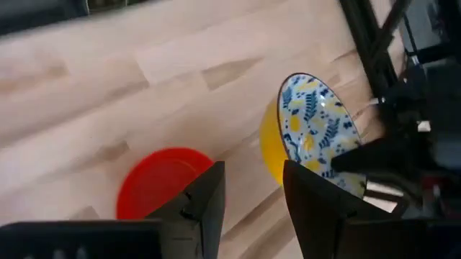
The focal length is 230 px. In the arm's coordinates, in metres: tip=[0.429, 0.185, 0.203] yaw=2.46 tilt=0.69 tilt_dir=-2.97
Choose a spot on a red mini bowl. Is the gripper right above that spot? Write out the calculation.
Red mini bowl: at (162, 183)
Where the gripper would land: (164, 166)
Offset right in the image ≈ -0.001 m
Offset up in the image ≈ -0.020 m
Image right, in the arm's axes = (cos(yaw), sin(yaw)) = (cos(2.46), sin(2.46)) = (-0.777, 0.630)
Image up, in the arm's axes = (-sin(yaw), cos(yaw)) = (-0.630, -0.777)
Move = offset right · image right + offset up · image up = -0.001 · (-0.777, 0.630) + (-0.020) · (-0.630, -0.777) = (0.013, 0.015) m
Target = tip + move = (0.429, 0.185) + (0.013, 0.015) = (0.442, 0.200) m
Distance to move = √(0.013² + 0.015²) = 0.01985 m
Lined up (within 0.02 m)? 0.01985 < 0.02, so yes
